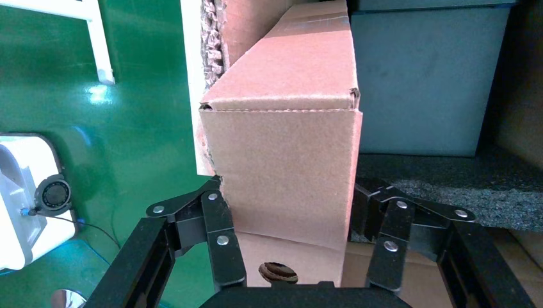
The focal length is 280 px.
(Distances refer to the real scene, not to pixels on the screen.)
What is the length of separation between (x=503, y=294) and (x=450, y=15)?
335 mm

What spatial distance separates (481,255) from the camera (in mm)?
88

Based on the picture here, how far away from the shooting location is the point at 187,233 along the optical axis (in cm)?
11.8

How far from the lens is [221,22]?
0.182m

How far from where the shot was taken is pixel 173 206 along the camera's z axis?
0.388 ft

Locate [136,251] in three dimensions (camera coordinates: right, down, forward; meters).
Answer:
(-0.045, 0.031, 0.091)

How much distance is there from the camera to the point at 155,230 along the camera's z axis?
3.99 inches

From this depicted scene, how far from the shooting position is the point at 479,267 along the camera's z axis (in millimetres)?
84

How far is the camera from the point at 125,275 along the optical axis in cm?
8.2

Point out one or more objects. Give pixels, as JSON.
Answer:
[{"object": "small box", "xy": [282, 128]}]

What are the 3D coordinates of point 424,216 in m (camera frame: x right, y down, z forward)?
(0.063, 0.024, 0.114)

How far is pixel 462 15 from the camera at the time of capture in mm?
307
